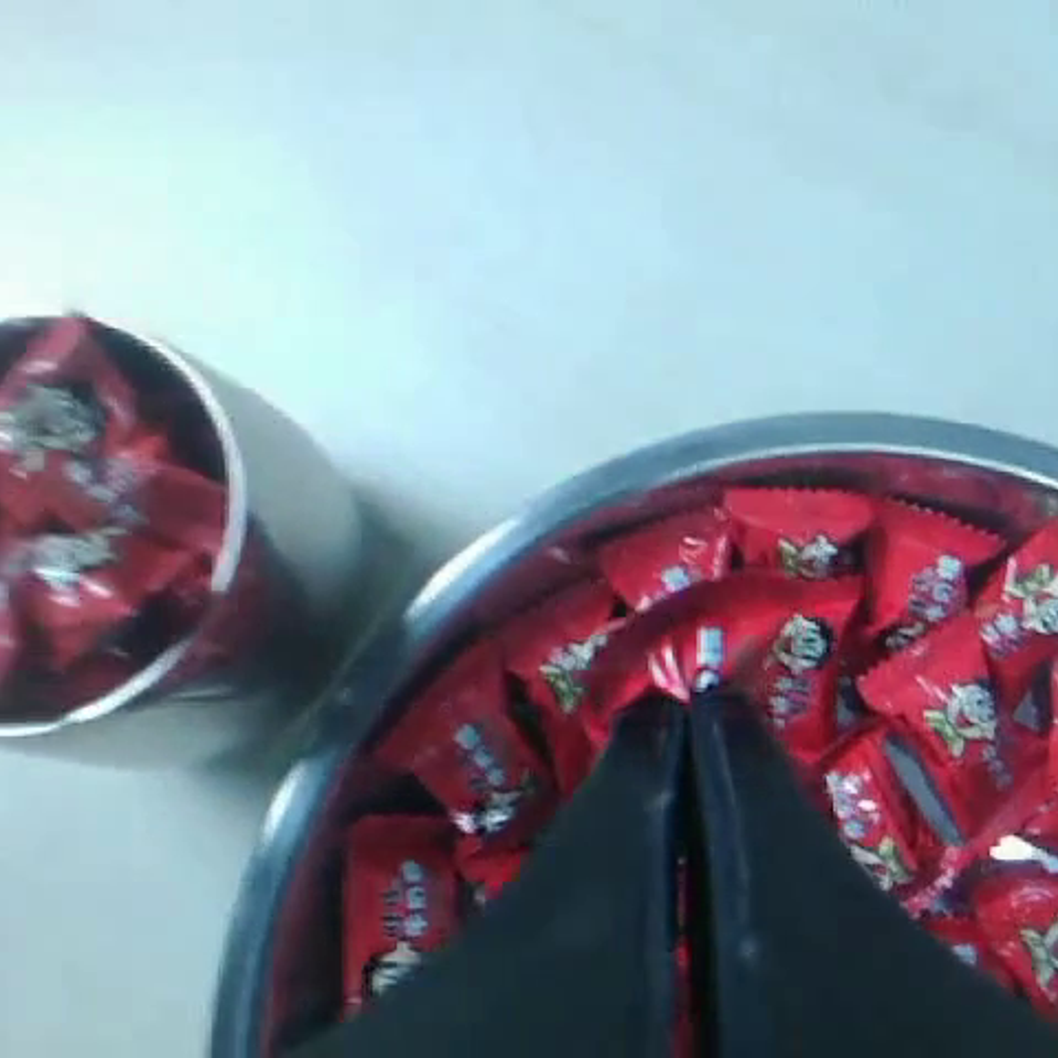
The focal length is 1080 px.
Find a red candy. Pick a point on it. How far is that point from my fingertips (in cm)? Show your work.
Where the fingertips would meet: pixel (688, 772), depth ≈ 12.0 cm
Red candy: pixel (801, 530), depth ≈ 21.4 cm
Forward = object depth − fingertip depth = 21.4 − 12.0 = 9.4 cm
Right of the fingertips ≈ 2.2 cm
Down from the fingertips ≈ -2.3 cm
Straight-line distance = √(forward² + right² + down²) = √(9.4² + 2.2² + (-2.3)²) = 9.9 cm
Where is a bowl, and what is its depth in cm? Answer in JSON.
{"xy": [1008, 483], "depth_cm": 21.1}
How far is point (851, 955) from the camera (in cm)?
7.0
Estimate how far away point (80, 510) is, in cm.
16.2
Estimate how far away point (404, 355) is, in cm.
25.3
